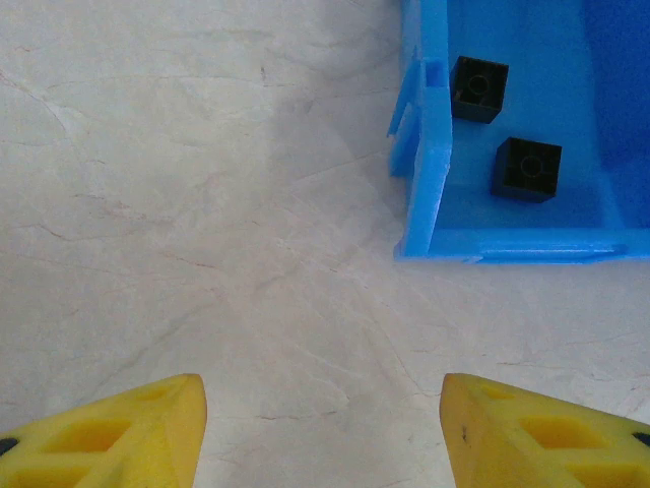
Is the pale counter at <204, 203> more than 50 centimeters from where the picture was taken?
no
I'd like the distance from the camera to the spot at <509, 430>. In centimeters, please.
approx. 6.7 centimeters
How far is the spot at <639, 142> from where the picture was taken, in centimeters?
approx. 22.8 centimeters
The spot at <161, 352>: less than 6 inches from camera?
no
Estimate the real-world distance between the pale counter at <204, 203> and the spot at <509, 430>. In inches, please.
approx. 9.3 inches
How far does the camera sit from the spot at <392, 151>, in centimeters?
approx. 25.0 centimeters
